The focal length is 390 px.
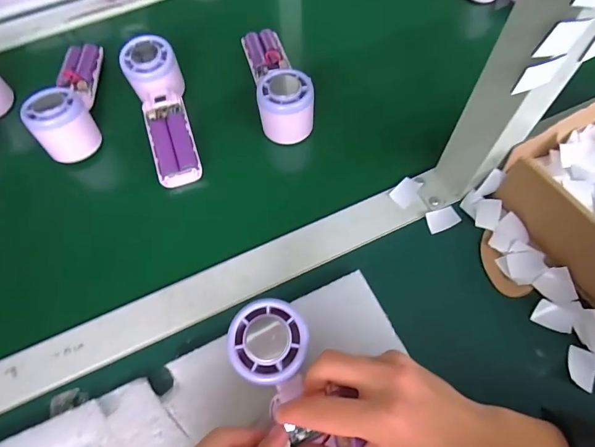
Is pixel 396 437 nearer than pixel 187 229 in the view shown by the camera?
Yes

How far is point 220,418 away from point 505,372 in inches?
8.85

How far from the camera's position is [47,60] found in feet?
1.894

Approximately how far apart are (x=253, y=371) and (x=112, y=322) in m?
0.152

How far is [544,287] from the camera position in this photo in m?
0.334

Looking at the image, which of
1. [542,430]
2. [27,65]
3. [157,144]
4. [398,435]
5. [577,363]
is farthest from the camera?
[27,65]

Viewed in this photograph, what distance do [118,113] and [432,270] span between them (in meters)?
0.395

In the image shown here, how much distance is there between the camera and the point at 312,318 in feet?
1.084

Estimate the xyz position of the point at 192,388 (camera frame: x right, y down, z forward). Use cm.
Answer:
(-8.1, 12.8, 30.7)

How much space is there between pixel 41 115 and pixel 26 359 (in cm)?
22.5

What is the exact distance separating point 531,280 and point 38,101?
1.605 feet

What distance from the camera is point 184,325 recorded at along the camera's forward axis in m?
0.339

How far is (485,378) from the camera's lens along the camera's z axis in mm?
308

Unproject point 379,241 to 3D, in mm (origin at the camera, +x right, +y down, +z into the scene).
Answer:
(76, 16, 365)

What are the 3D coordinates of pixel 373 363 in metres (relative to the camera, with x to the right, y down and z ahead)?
(0.046, 0.085, 0.238)

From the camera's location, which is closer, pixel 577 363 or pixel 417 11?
pixel 577 363

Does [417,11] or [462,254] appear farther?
[417,11]

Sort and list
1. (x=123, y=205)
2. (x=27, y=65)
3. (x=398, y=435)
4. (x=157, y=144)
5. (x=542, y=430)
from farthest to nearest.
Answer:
(x=27, y=65) → (x=123, y=205) → (x=157, y=144) → (x=542, y=430) → (x=398, y=435)

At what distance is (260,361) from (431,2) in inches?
21.35

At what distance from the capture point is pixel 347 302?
333 mm

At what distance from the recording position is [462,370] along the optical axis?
312 mm

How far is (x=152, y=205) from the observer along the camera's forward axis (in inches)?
20.83

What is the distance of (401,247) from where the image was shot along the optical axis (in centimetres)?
36.3
